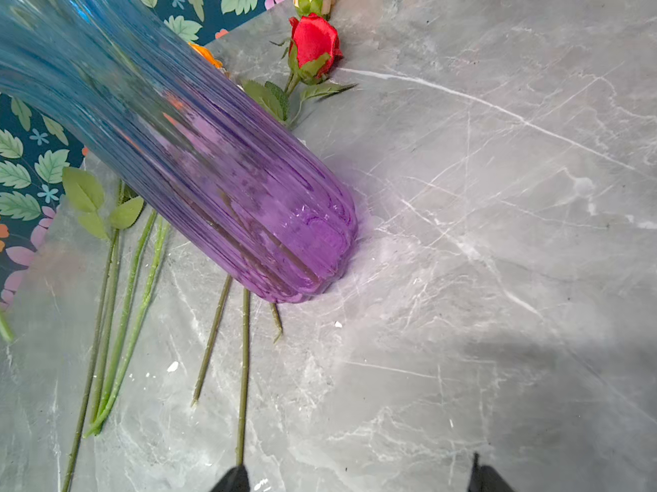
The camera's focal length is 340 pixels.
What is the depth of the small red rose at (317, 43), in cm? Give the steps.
True span ≈ 4.6 cm
Edges: (295, 48), (338, 40)
Apparent span = √((338 - 295)² + (48 - 40)²) = 44 px
Distance = focal length · true span / apparent span = 340 · 4.6 / 44 = 35.5 cm
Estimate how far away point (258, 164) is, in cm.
19.8
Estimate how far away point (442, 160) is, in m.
0.259
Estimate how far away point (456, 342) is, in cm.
20.4
